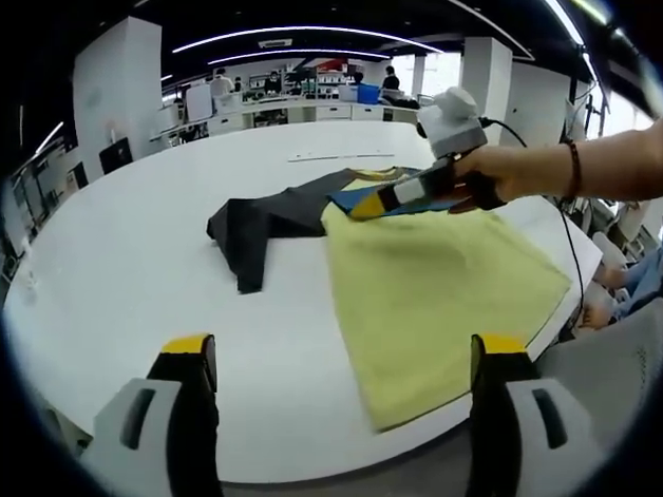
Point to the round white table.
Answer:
(129, 281)

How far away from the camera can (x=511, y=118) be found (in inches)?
112.03

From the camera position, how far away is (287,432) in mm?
122

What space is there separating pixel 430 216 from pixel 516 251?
0.521ft

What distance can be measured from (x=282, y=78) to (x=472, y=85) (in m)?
4.376

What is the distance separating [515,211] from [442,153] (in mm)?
331

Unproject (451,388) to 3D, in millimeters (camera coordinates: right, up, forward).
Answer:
(98, -118, 138)

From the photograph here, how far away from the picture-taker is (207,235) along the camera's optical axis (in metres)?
0.301

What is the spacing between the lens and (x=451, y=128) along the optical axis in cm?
17.9

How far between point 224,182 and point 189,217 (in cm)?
13.9

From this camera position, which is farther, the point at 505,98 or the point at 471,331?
the point at 505,98

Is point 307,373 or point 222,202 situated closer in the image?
point 307,373

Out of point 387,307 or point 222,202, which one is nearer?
point 387,307

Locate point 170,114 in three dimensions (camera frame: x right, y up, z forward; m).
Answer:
(-1.744, 1.411, 1.585)

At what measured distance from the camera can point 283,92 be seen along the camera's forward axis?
4.433 meters

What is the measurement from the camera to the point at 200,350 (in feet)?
0.256

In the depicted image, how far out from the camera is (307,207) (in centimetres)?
34.1

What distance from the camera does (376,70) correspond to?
4.615 m
